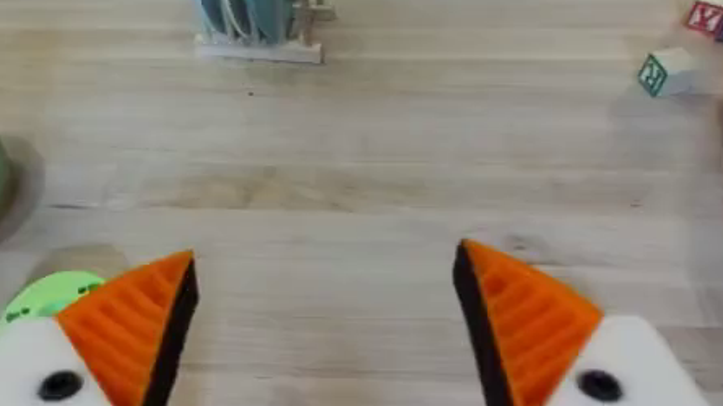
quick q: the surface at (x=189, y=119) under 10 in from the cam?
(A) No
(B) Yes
A
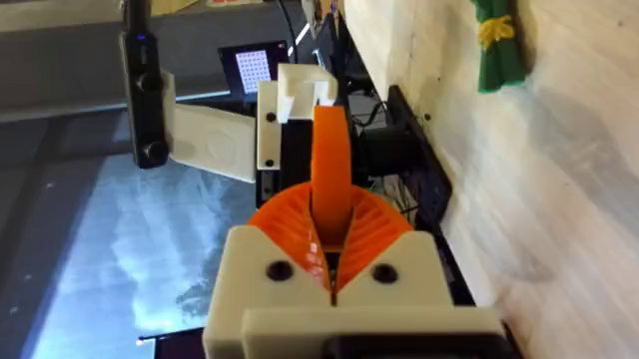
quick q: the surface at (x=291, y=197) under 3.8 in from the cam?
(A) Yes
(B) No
B
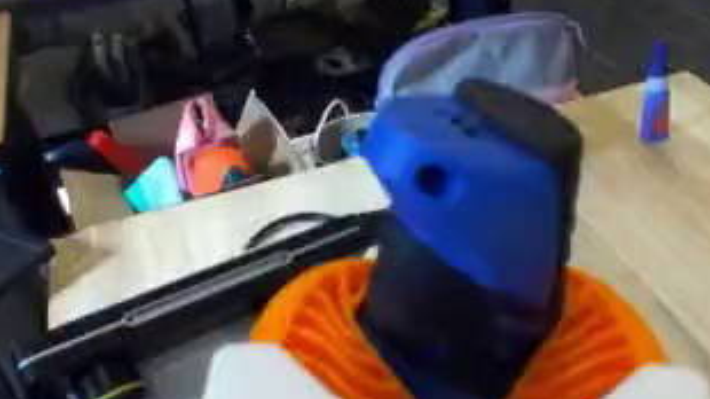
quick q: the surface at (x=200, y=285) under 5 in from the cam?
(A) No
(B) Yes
A
